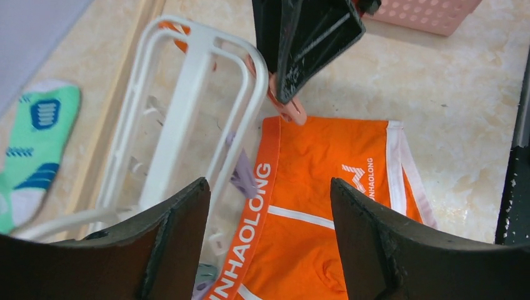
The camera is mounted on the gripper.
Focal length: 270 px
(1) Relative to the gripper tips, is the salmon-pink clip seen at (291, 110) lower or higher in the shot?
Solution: higher
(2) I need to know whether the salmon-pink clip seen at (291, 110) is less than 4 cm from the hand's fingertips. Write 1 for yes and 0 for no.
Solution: 0
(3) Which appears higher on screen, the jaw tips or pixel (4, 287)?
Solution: the jaw tips
